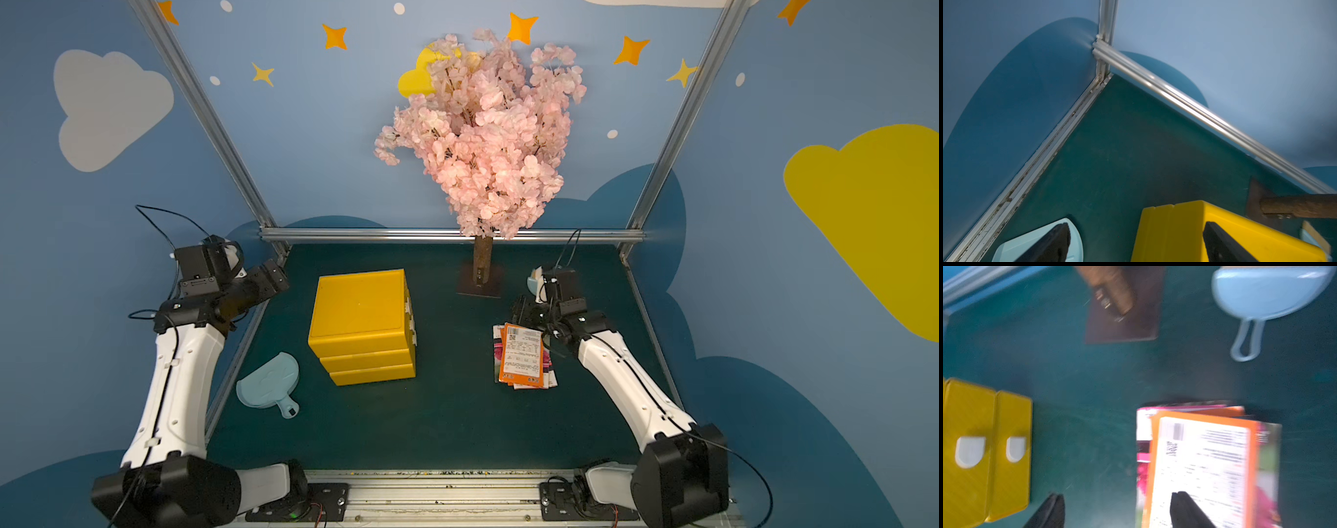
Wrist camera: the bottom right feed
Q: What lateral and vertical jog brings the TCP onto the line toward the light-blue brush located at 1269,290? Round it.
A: 0.19 m right, 0.09 m up.
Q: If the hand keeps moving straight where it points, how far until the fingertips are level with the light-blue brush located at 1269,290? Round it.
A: 0.22 m.
